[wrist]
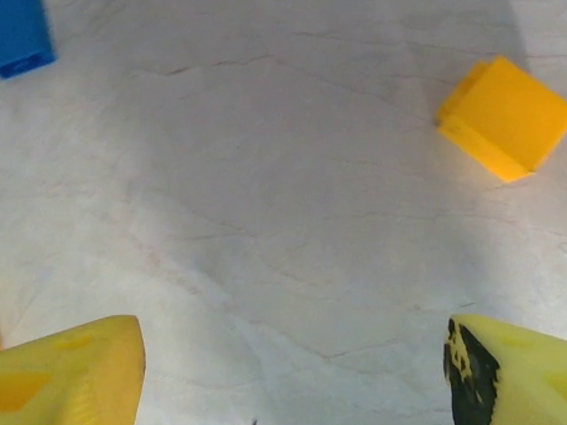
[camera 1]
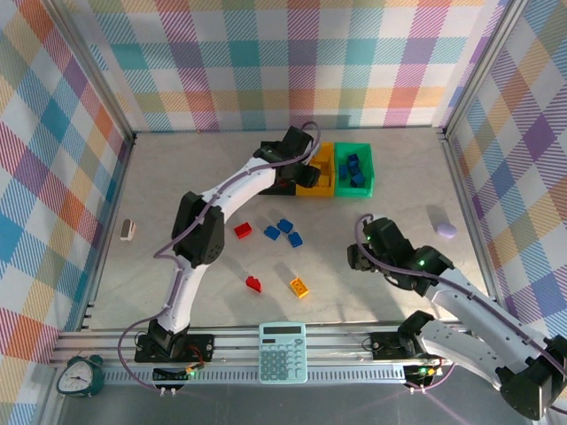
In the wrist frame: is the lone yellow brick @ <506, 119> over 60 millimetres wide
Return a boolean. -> False
